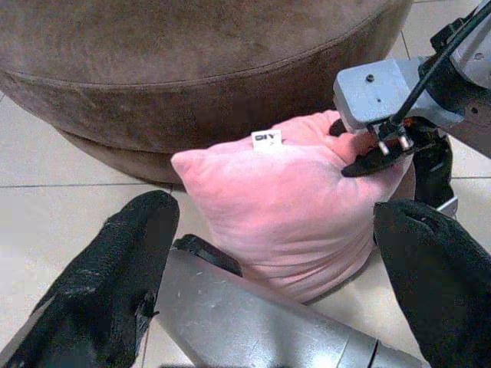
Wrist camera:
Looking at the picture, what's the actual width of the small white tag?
0.8 inches
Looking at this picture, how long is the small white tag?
1.2 inches
